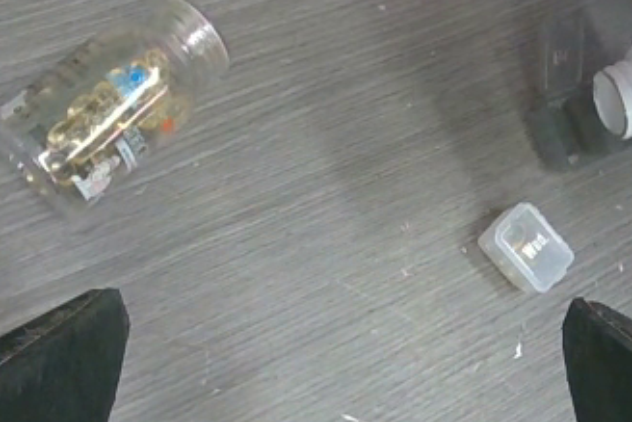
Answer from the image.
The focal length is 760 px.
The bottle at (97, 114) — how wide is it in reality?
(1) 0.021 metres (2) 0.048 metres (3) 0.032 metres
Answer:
2
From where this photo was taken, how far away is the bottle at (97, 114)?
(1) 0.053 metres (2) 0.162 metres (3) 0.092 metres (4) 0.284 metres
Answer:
4
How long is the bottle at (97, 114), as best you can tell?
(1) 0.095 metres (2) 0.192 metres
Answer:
1
